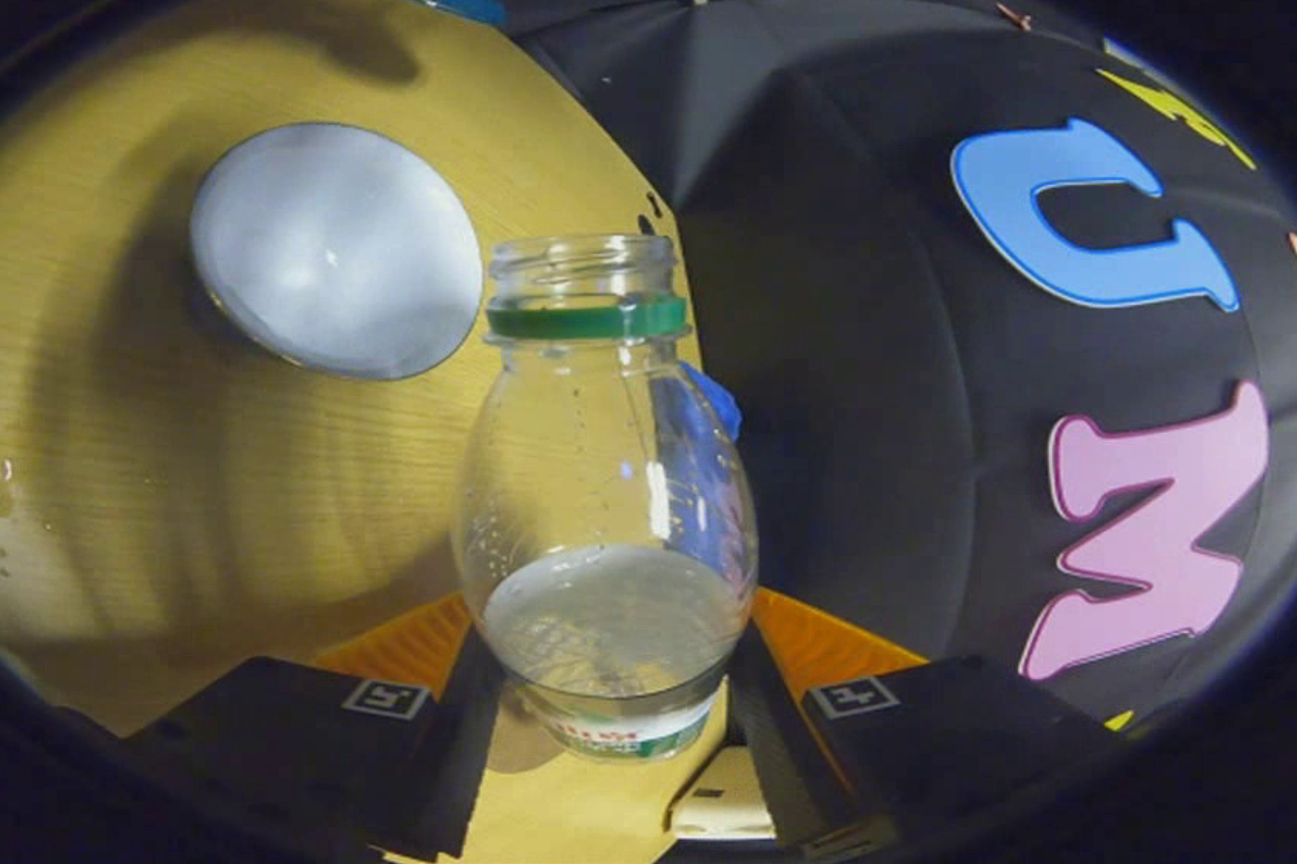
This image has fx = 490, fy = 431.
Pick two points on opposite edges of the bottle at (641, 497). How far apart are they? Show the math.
Real size ≈ 5.9 cm
Edges: (459, 497), (750, 497)
Size in the image = 750 − 459 = 291 px
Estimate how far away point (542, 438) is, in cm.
8.6
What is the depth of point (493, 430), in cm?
9.0
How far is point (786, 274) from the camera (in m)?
0.51
